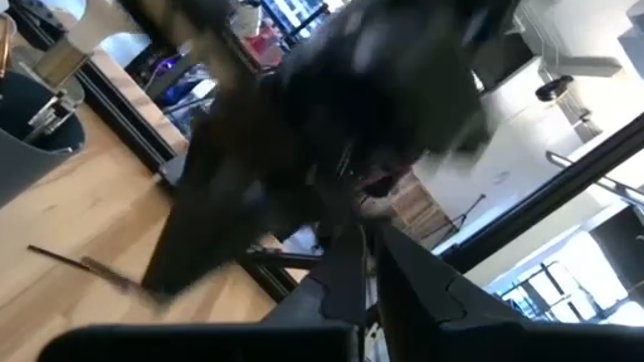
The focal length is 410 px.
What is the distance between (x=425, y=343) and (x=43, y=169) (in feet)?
1.10

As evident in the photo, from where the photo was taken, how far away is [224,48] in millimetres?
164

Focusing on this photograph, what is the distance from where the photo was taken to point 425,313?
6.2 centimetres

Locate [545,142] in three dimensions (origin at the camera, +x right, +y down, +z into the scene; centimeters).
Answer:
(241.9, -41.6, 431.9)

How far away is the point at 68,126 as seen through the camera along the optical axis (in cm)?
34.7

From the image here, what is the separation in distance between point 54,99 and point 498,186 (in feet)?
15.38

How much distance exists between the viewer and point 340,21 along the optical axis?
0.658ft

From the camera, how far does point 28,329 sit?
33.7 centimetres

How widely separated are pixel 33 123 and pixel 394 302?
0.36 meters

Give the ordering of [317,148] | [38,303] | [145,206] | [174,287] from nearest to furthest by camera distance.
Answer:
[174,287], [317,148], [38,303], [145,206]

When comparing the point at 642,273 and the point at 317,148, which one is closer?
the point at 317,148

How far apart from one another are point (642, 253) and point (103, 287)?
5430mm

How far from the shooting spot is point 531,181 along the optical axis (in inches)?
174.19

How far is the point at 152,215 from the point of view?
0.57m

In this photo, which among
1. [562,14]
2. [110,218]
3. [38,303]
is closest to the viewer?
[38,303]

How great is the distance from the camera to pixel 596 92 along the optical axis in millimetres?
3714

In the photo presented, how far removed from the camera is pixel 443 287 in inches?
2.72

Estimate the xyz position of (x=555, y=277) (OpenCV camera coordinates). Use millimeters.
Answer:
(2506, 1033, 4297)

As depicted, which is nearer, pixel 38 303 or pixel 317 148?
pixel 317 148

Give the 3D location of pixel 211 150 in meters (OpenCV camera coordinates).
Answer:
(-0.047, -0.013, 0.175)

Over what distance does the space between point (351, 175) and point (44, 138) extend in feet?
0.97

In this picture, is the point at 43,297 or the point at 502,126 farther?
the point at 502,126

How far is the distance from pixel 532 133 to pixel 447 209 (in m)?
1.23
